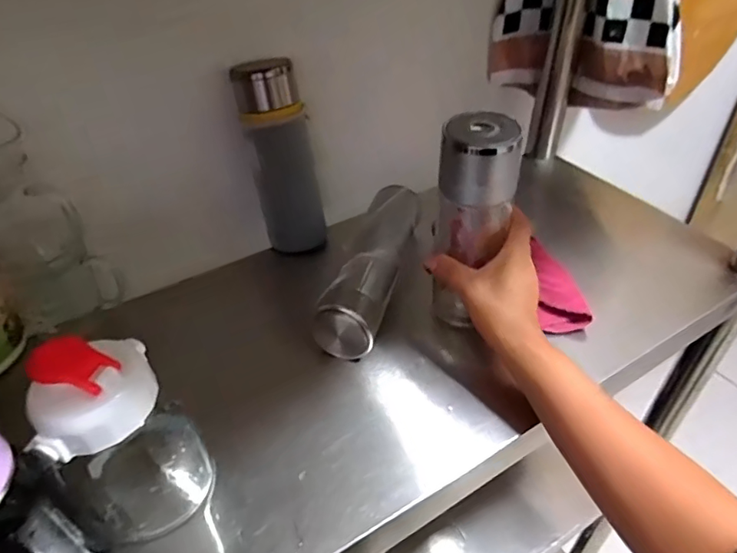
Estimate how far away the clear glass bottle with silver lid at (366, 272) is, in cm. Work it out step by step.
Edge pixels: (396, 185), (334, 356)
Actual span ≈ 20.1 cm
Span in pixels = √((396 − 334)² + (356 − 185)²) = 182 px
Focal length ≈ 520 px
Distance from the camera = focal length × actual span / span in pixels = 520 × 20.1 / 182 = 57.4 cm
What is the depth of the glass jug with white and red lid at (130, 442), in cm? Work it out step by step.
Edge pixels: (49, 339), (166, 533)
Actual span ≈ 16.7 cm
Span in pixels = √((166 − 49)² + (533 − 339)²) = 227 px
Distance from the camera = focal length × actual span / span in pixels = 520 × 16.7 / 227 = 38.3 cm
